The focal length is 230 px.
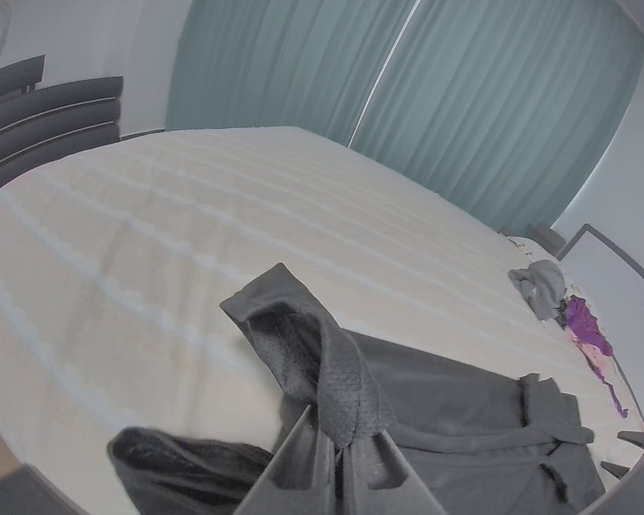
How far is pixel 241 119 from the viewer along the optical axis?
5.203 feet

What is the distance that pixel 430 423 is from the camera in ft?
0.44

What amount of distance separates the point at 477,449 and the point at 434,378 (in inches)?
2.94

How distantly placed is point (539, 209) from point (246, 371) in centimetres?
215.2

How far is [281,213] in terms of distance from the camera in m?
0.34

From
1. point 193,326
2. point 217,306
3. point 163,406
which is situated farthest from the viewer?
point 217,306

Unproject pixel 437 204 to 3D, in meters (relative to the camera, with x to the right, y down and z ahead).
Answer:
(0.509, -0.248, 0.931)

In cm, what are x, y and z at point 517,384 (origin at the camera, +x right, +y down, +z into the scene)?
(25.0, 15.5, 19.7)

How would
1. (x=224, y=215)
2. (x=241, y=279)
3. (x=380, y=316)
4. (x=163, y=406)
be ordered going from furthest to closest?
(x=224, y=215) → (x=380, y=316) → (x=241, y=279) → (x=163, y=406)

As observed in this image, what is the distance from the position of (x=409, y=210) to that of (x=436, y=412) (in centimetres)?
58.1

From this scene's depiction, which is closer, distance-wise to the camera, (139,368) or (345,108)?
(139,368)

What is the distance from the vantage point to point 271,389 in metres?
0.14

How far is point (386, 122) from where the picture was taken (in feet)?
4.45

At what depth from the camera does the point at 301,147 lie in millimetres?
798

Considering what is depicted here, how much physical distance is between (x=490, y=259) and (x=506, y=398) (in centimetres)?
57.1

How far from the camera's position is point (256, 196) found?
0.36m

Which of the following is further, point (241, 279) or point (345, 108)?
point (345, 108)

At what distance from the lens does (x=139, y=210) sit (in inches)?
9.20

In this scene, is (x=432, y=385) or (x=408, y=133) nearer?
(x=432, y=385)

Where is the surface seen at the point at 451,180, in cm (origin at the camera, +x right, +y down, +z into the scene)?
(89.7, -56.6, 142.2)

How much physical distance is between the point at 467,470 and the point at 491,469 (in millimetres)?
32

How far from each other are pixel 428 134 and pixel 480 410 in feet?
5.27

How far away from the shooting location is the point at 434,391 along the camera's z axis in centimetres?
15.8
